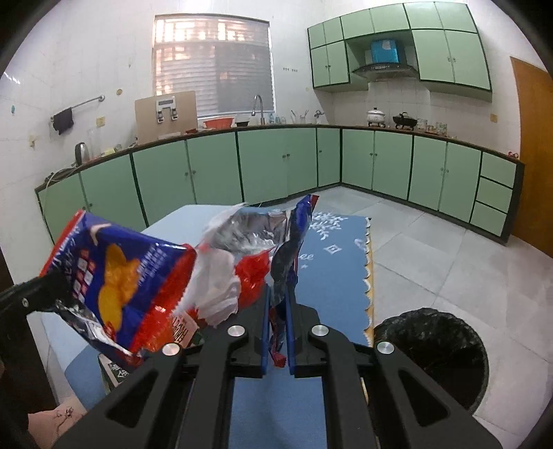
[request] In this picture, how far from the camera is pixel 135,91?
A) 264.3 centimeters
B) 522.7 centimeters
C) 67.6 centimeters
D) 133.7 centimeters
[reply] D
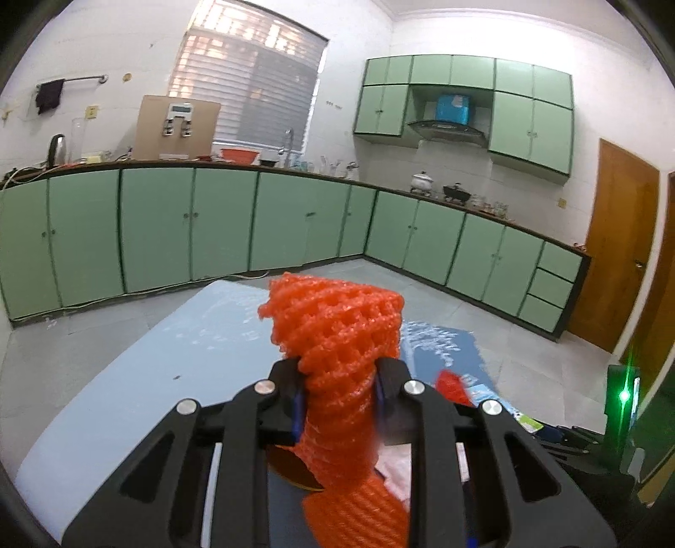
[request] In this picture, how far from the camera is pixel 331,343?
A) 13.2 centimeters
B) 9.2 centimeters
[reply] B
